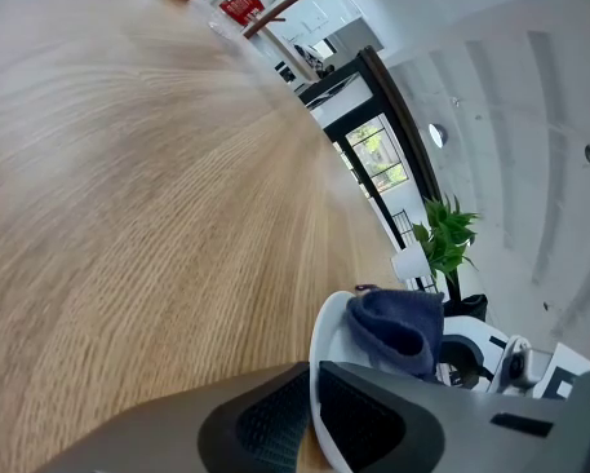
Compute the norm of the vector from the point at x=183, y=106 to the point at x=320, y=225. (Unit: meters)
0.161 meters
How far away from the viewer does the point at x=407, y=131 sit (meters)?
0.558 meters
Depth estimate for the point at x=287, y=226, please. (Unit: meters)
0.157 meters
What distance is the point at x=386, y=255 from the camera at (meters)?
0.485 meters
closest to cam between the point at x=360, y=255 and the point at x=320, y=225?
the point at x=320, y=225
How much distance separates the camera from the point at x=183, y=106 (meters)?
0.119 meters
